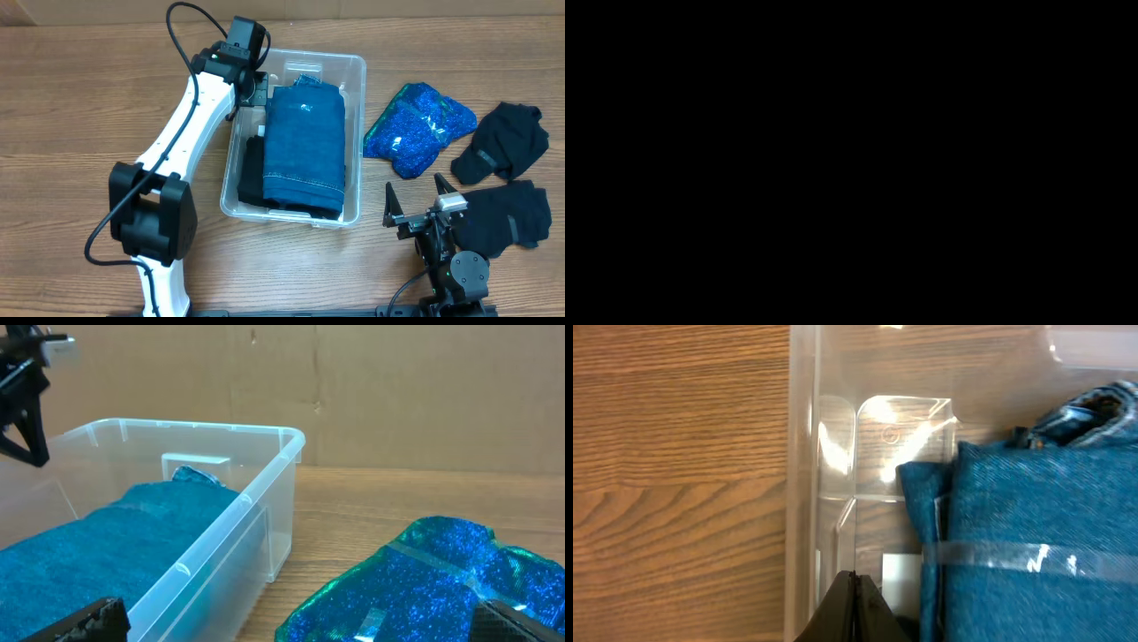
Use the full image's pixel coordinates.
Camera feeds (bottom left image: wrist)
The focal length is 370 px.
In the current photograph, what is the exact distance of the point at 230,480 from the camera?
439mm

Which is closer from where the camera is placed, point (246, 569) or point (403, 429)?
point (246, 569)

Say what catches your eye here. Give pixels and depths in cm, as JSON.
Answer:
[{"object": "container", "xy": [221, 542], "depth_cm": 23.5}, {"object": "cardboard wall", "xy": [450, 372], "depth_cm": 54.5}, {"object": "blue sparkly garment", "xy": [450, 599], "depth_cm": 27.9}]

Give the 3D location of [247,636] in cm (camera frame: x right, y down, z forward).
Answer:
(-3.0, 13.3, 32.3)

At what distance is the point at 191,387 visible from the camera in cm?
64.1

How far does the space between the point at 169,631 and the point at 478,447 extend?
21.81 inches

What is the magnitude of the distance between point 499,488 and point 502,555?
0.265 m

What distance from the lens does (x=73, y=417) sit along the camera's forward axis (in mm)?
713

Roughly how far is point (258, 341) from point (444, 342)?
0.282 meters

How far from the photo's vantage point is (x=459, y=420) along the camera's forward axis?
57.0 centimetres

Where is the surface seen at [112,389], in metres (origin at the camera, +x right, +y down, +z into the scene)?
(-0.303, -0.168, 0.672)

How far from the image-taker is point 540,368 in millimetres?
517

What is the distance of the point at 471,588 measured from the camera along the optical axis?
0.934 ft

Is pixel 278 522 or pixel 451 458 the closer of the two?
pixel 278 522

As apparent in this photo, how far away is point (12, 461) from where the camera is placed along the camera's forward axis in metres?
0.384

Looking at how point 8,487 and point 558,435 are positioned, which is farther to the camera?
point 558,435

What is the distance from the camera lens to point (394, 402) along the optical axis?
0.581 metres

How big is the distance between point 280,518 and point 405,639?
0.498 ft
